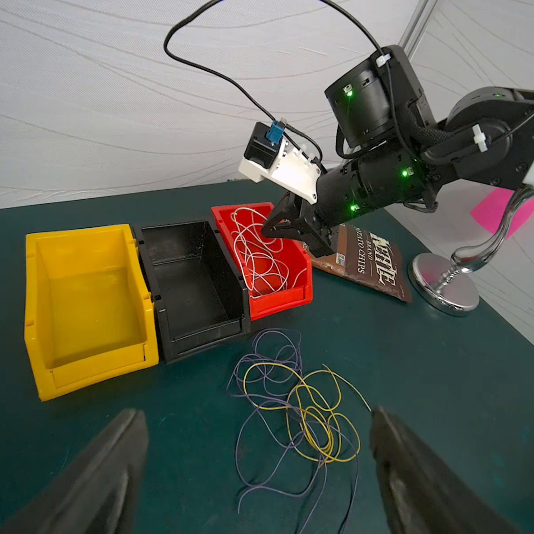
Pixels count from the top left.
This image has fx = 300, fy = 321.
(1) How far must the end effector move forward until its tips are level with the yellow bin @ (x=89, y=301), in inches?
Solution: Roughly 11.0 inches
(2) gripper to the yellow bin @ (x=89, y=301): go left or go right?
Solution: Left
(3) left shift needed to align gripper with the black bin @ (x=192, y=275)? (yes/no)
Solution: Yes
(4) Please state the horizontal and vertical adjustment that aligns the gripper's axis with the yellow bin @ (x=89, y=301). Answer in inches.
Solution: 9.1 inches left, 5.8 inches down
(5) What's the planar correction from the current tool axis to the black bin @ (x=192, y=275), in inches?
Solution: 4.1 inches left, 6.1 inches down
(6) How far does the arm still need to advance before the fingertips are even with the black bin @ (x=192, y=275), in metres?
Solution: Roughly 0.361 metres
